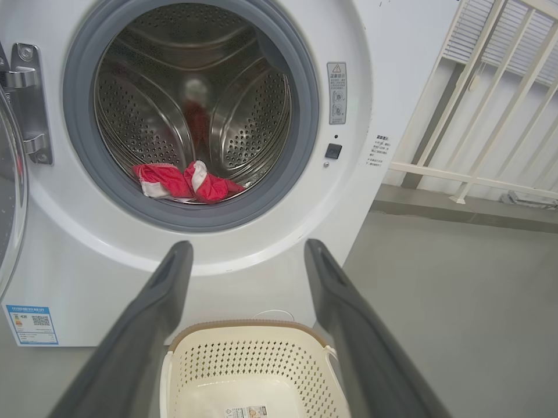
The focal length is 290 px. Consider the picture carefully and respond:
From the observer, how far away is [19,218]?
0.201m

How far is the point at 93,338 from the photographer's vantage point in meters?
0.492

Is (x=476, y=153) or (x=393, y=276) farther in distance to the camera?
(x=476, y=153)

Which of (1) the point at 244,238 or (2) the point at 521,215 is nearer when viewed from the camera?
(1) the point at 244,238

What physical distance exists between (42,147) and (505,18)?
159.0 cm

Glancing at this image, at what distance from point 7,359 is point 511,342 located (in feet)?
4.067

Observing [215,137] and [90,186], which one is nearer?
[90,186]

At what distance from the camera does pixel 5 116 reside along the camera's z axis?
17.1cm

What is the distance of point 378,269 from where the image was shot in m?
1.031

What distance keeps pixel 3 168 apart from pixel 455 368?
0.935 m

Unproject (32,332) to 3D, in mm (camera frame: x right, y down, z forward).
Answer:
(-439, 223, 454)

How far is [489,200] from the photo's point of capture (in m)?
1.605

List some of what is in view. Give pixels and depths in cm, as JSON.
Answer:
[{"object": "metal hinge", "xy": [28, 104], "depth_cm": 28.7}]

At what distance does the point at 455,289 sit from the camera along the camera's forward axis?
3.403 ft

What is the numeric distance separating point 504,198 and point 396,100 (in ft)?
5.252

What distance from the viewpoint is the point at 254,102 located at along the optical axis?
0.654 m

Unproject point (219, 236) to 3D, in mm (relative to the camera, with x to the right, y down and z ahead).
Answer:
(-99, 47, 467)

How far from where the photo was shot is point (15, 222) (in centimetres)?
20.0
